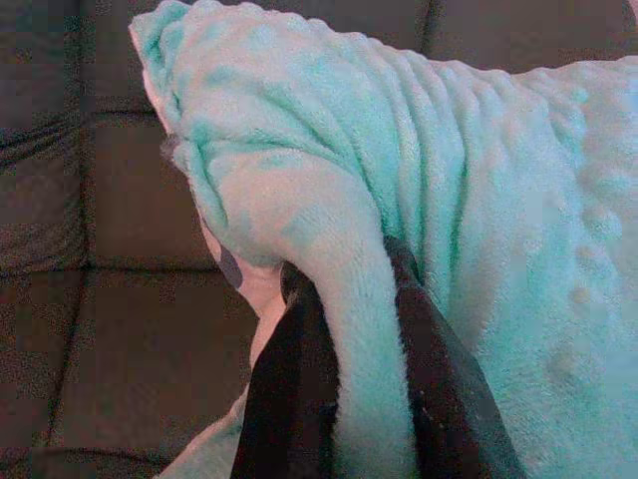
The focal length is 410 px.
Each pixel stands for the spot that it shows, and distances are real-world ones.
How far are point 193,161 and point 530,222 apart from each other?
0.085 meters

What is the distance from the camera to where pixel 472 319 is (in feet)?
0.287

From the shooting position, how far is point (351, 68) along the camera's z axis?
0.369ft

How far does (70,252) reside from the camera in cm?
55.0

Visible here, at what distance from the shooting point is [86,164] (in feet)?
1.777

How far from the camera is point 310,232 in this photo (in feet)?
0.238

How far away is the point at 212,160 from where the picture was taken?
103 mm

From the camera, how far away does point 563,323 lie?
0.285 feet

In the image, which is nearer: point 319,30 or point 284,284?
point 284,284

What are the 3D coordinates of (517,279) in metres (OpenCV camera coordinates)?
(0.043, 0.009, 0.090)

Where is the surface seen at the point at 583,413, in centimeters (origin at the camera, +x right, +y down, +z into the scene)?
(5.0, 3.4, 7.8)

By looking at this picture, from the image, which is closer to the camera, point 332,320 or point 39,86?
point 332,320

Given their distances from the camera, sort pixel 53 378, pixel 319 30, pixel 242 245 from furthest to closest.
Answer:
pixel 53 378 > pixel 319 30 > pixel 242 245

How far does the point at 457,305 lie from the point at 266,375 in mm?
48

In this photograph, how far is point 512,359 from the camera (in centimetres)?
8.2

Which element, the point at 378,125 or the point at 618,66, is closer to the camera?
the point at 378,125

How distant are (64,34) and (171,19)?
0.470 meters

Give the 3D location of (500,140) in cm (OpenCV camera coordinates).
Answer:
(5.0, -2.8, 11.2)

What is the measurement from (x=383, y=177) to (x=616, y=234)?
62 mm

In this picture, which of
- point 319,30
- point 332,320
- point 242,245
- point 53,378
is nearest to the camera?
point 332,320

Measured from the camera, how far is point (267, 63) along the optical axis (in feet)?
0.354

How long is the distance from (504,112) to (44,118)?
563 mm

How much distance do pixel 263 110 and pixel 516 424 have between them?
0.088 metres
